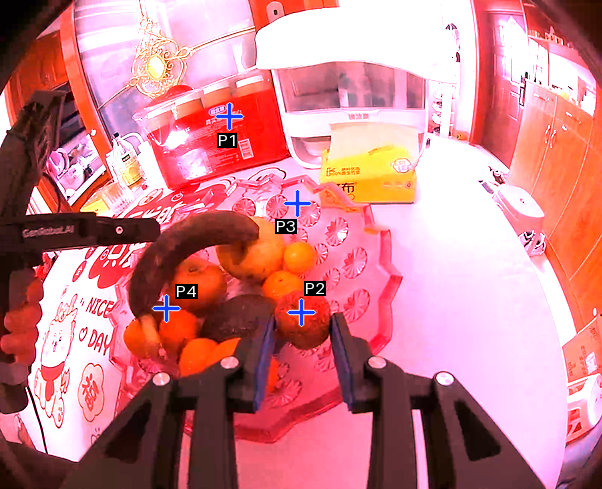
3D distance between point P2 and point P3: 17 centimeters
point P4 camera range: 18 centimeters
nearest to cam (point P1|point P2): point P2
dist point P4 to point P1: 36 centimeters
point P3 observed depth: 26 centimeters
